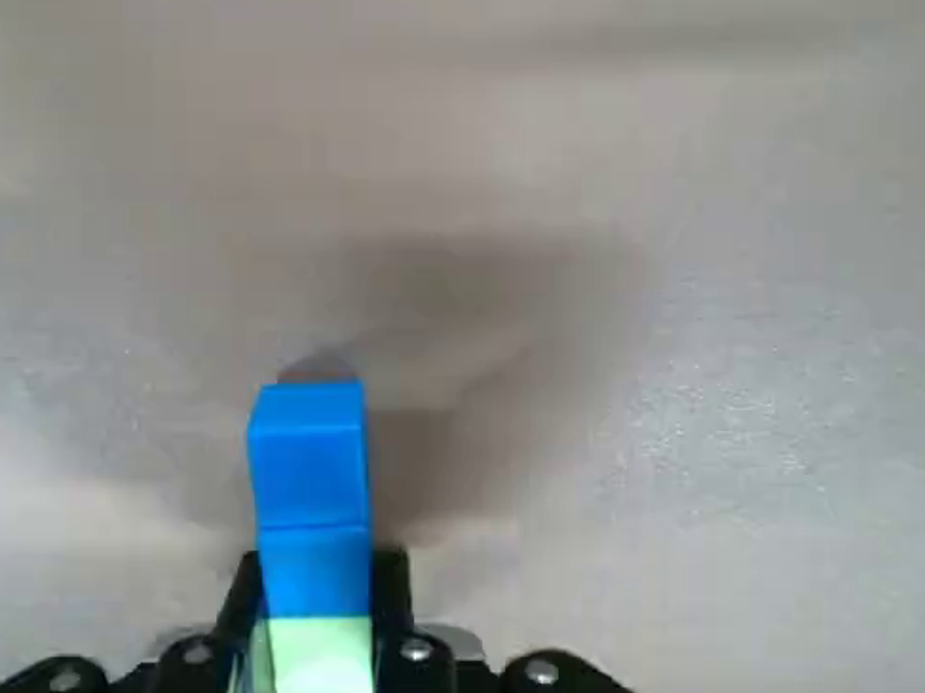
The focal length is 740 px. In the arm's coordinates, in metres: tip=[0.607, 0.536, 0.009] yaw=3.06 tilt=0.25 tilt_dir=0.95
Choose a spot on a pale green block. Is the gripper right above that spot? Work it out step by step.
Pale green block: pixel (323, 655)
Going straight down, the gripper lands at: (330, 583)
Error right in the picture ≈ 0.004 m
Error up in the picture ≈ 0.003 m
Picture right, in the arm's axes = (cos(yaw), sin(yaw)) = (cos(3.06), sin(3.06)) = (-0.997, 0.082)
Picture up, in the arm's axes = (-sin(yaw), cos(yaw)) = (-0.082, -0.997)
Move = error right × picture right + error up × picture up = 0.004 × (-0.997, 0.082) + 0.003 × (-0.082, -0.997) = (-0.004, -0.003) m
Target = tip + move = (0.607, 0.536) + (-0.004, -0.003) = (0.603, 0.533) m
Length of the move = √((-0.004)² + (-0.003)²) = 0.005 m
Lined up (within 0.02 m)? 0.005 < 0.02, so yes
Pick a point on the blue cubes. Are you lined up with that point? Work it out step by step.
Blue cubes: pixel (312, 477)
Going straight down, the gripper lands at: (330, 583)
Error right in the picture ≈ 0.002 m
Error up in the picture ≈ 0.039 m
Picture right, in the arm's axes = (cos(yaw), sin(yaw)) = (cos(3.06), sin(3.06)) = (-0.997, 0.082)
Picture up, in the arm's axes = (-sin(yaw), cos(yaw)) = (-0.082, -0.997)
Move = error right × picture right + error up × picture up = 0.002 × (-0.997, 0.082) + 0.039 × (-0.082, -0.997) = (-0.005, -0.039) m
Target = tip + move = (0.607, 0.536) + (-0.005, -0.039) = (0.602, 0.497) m
Length of the move = √((-0.005)² + (-0.039)²) = 0.039 m
Lined up (within 0.02 m)? 0.039 ≥ 0.02, so no
